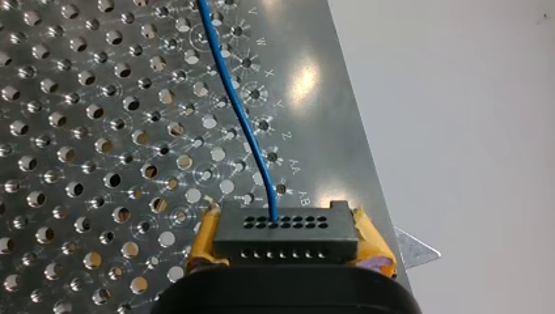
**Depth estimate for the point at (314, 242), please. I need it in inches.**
4 in

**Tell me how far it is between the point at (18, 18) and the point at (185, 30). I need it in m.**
0.09 m

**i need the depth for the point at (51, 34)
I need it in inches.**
9 in

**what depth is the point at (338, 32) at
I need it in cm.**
27 cm

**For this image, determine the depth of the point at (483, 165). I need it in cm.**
28 cm

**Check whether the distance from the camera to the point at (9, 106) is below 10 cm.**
no

